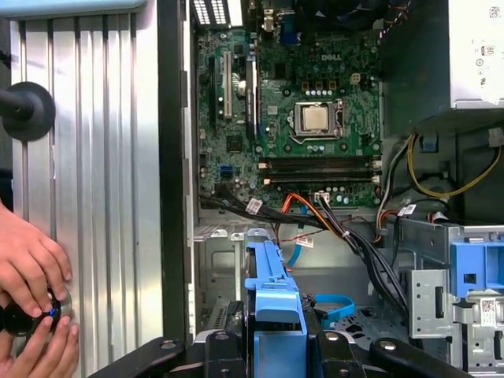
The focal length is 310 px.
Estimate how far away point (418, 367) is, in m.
0.097
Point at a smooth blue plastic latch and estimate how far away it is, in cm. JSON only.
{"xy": [476, 267], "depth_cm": 26.3}
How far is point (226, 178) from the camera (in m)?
0.417
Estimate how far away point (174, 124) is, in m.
0.265
